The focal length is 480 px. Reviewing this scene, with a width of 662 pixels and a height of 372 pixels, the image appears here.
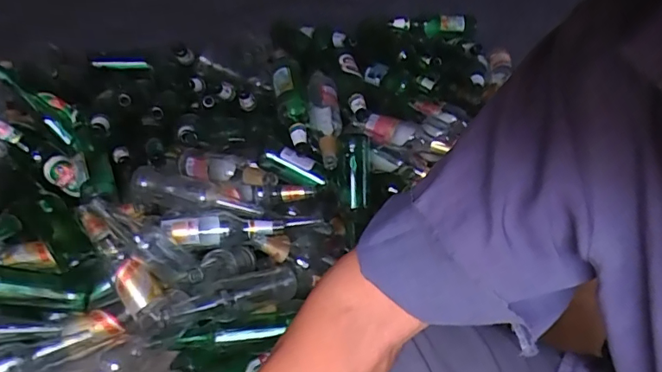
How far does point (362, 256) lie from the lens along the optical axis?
1.012ft

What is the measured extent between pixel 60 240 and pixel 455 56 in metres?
1.003

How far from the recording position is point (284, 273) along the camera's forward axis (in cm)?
89.4

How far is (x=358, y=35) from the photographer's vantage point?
4.162ft

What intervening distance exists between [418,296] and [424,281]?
0.010 meters

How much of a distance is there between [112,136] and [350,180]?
1.645 ft

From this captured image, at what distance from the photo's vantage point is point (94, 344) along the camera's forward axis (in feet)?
2.710

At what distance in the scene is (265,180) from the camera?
896 mm

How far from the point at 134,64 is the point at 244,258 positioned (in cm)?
64.1

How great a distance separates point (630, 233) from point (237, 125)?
0.931 meters

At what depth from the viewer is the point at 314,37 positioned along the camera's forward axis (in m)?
1.266

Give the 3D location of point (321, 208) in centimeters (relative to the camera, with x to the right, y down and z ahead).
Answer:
(-2.2, 5.0, 105.1)

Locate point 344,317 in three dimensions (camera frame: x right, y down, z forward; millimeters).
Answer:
(8, 83, 304)

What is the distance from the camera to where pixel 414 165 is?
1047mm

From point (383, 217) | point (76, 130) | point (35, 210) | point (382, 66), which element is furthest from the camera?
point (382, 66)

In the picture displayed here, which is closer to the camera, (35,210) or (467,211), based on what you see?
(467,211)

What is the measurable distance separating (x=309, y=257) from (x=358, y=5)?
0.700 metres

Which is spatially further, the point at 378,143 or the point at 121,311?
the point at 378,143

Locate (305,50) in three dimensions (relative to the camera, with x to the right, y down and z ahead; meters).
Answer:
(-0.065, -0.345, 1.233)

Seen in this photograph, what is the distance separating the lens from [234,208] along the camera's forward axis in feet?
3.145

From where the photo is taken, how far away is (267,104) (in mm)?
1136

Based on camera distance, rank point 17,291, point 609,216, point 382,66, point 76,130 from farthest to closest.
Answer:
point 382,66 > point 76,130 > point 17,291 > point 609,216

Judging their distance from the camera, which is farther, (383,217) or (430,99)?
(430,99)
